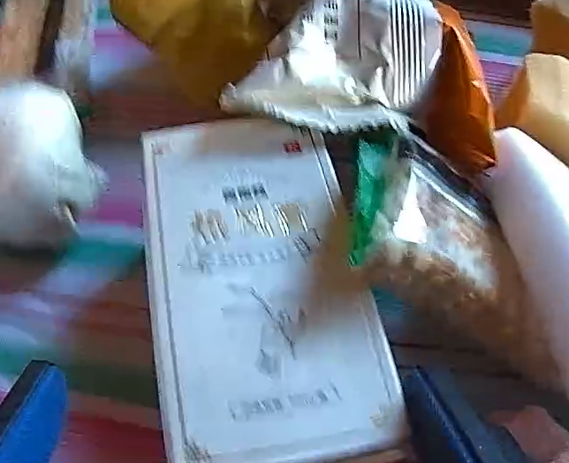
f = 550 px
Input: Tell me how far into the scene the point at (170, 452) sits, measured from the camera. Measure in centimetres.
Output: 10.6 centimetres or so.
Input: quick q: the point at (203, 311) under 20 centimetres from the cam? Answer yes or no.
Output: Yes
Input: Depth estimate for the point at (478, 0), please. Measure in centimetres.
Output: It's about 25.1 centimetres away.
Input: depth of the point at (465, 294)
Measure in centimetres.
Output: Estimated at 12.3 centimetres.
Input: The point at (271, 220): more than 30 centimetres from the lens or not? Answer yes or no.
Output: No
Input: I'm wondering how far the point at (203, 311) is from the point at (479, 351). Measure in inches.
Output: Roughly 3.6 inches.
